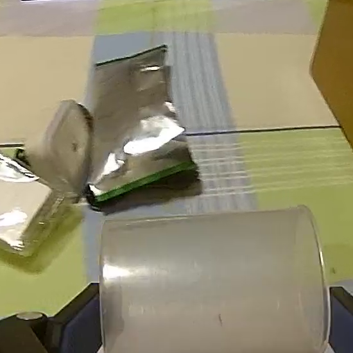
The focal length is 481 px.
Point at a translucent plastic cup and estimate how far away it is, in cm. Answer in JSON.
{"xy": [212, 284], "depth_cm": 14.1}
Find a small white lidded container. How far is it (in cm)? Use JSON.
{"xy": [68, 145], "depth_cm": 36.9}
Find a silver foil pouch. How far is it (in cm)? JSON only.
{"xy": [135, 119], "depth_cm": 38.3}
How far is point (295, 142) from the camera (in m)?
0.466
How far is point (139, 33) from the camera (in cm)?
55.3
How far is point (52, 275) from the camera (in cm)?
33.5
